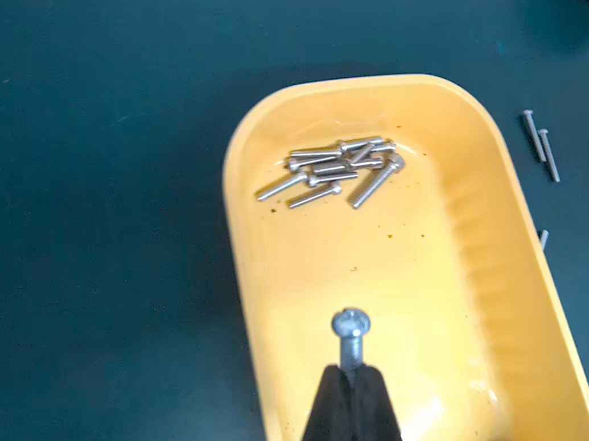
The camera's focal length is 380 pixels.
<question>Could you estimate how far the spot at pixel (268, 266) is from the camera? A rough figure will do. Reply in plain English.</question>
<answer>About 23 cm.</answer>
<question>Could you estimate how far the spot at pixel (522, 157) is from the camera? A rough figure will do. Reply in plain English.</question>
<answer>About 28 cm.</answer>
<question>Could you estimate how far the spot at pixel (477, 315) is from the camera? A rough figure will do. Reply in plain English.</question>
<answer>About 25 cm.</answer>
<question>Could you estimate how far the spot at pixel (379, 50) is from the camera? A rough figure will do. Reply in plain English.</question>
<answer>About 27 cm.</answer>
